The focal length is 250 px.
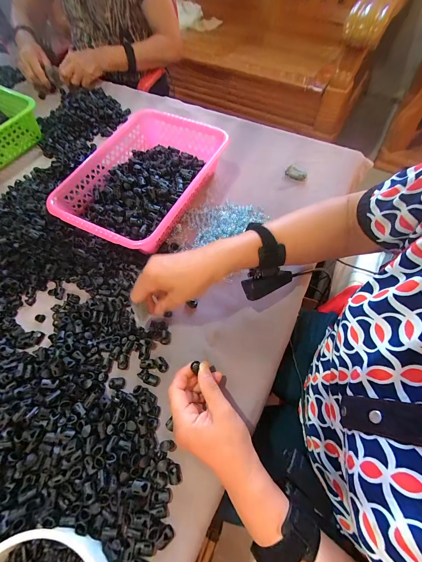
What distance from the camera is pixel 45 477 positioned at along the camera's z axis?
29.6cm

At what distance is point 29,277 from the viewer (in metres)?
0.424

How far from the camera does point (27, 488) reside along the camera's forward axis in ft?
0.956

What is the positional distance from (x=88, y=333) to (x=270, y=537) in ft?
1.048

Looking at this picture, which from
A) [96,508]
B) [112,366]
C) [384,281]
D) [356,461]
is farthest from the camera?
[112,366]

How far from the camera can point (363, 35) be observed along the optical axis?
2.754 feet

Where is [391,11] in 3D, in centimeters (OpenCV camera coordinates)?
(59.0, -87.9, 81.4)

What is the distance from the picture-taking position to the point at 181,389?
0.946 ft

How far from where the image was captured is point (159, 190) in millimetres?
457

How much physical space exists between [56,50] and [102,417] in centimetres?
125.1

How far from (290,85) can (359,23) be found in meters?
0.466

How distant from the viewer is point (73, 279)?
0.427 m

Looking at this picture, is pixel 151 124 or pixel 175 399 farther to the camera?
pixel 151 124

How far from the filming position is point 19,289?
41.7 centimetres

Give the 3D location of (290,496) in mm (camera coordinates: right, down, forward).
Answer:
(84, 230, 266)

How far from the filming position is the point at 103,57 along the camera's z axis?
0.729 metres

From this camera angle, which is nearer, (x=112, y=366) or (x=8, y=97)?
(x=112, y=366)

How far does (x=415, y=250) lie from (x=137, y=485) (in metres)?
0.370

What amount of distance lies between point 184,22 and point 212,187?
7.752 ft

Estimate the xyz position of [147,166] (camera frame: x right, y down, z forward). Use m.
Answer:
(-0.131, -0.236, 0.512)

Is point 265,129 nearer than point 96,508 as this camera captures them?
No

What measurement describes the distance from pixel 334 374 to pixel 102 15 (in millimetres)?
1151

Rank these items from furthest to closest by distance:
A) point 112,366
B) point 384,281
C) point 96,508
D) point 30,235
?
1. point 30,235
2. point 112,366
3. point 96,508
4. point 384,281
